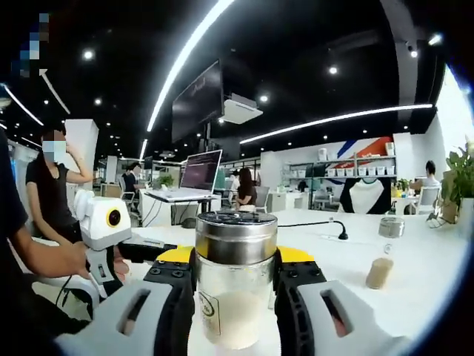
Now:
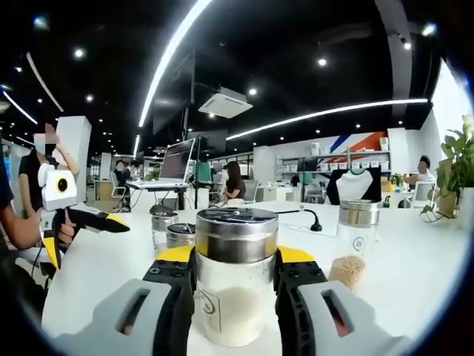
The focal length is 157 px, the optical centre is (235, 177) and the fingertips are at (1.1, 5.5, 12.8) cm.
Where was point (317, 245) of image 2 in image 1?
[342, 252]
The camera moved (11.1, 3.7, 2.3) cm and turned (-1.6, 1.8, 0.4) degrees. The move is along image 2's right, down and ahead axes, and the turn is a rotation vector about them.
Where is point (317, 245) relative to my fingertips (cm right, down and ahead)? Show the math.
Same point in image 1: (342, 252)
Lens distortion: too large to triangulate
Estimated depth ~ 29.8 cm
Right of the camera ~ 18.6 cm
Down from the camera ~ 15.3 cm
Offset = (right, down, depth) - fingertips = (18.6, 15.3, 29.8) - (1.1, 5.5, 12.8) = (17.5, 9.8, 17.0) cm
Would closing now pinch that exact spot? no
